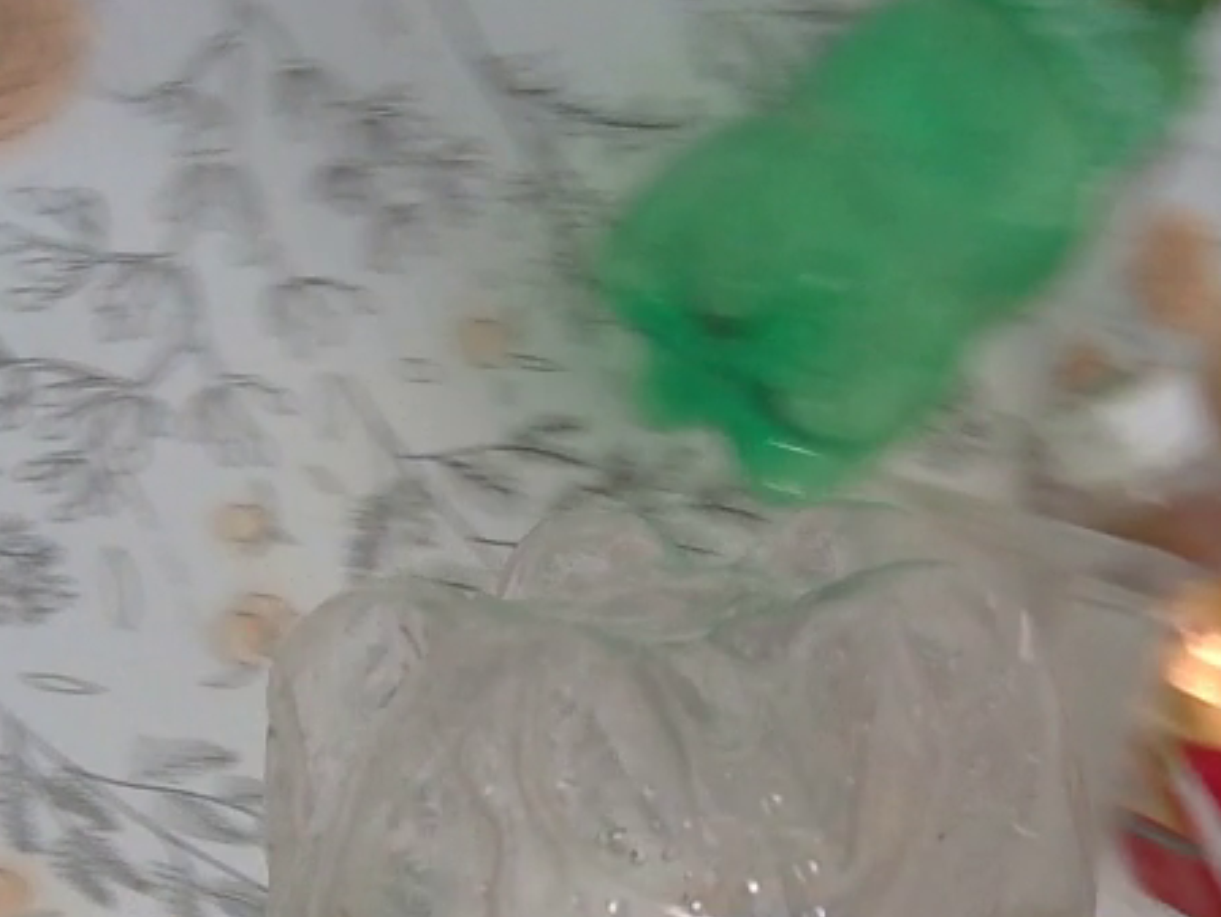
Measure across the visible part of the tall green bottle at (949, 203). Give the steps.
Actual size: about 5.6 cm
Endpoints: (828, 48), (1025, 300)
Apparent size = sqrt((1025 - 828)^2 + (300 - 48)^2) = 320 px
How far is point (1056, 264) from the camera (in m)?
0.178
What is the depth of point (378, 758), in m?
0.068
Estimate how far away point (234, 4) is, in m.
0.178
